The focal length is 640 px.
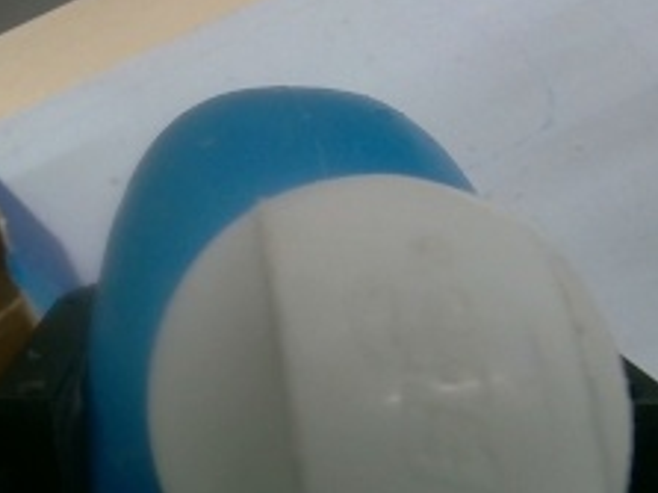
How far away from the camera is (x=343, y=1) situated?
20.56 inches

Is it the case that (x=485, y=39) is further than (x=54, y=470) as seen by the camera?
Yes

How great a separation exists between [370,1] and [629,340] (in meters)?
0.314

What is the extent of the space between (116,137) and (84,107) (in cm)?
3.8

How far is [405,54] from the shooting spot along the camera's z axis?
511mm

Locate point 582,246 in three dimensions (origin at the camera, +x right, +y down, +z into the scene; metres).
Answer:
(0.173, 0.001, 0.476)

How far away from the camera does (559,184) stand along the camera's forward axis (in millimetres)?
489

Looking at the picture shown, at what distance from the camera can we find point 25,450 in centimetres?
6.7

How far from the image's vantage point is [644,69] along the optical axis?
52.0 centimetres

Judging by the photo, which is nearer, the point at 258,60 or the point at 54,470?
the point at 54,470

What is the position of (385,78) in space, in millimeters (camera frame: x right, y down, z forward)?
(40, -127, 505)

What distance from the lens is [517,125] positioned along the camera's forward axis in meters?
0.500

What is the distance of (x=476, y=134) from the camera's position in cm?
49.6

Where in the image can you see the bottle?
[346,417]

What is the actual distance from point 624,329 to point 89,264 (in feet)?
1.225

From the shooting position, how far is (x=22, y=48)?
1.648 feet

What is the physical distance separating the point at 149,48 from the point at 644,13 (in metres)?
0.381
